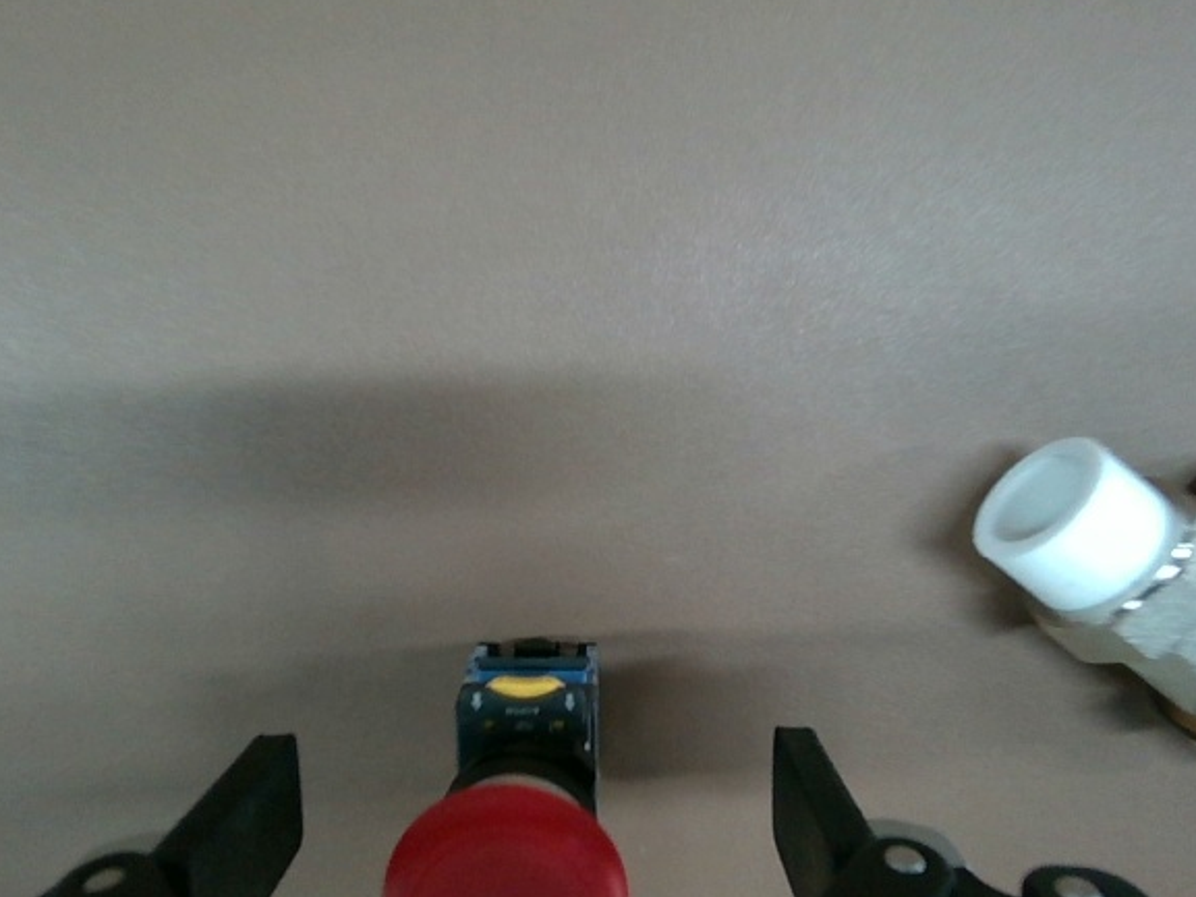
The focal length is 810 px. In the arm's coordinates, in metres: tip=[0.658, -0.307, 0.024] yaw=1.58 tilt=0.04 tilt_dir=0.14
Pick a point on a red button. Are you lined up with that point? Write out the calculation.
Red button: pixel (508, 883)
Spot straight below the gripper: (540, 749)
Gap right in the picture ≈ -0.003 m
Gap up in the picture ≈ -0.001 m
Picture right, in the arm's axes = (cos(yaw), sin(yaw)) = (cos(1.58), sin(1.58)) = (-0.009, 1.000)
Picture up, in the arm's axes = (-sin(yaw), cos(yaw)) = (-1.000, -0.009)
Move = gap right × picture right + gap up × picture up = -0.003 × (-0.009, 1.000) + (-0.001) × (-1.000, -0.009) = (0.001, -0.003) m
New position = tip + move = (0.658, -0.307) + (0.001, -0.003) = (0.659, -0.310) m
Distance to move = √(0.001² + (-0.003)²) = 0.003 m
Lined up (within 0.02 m)? 0.003 < 0.02, so yes
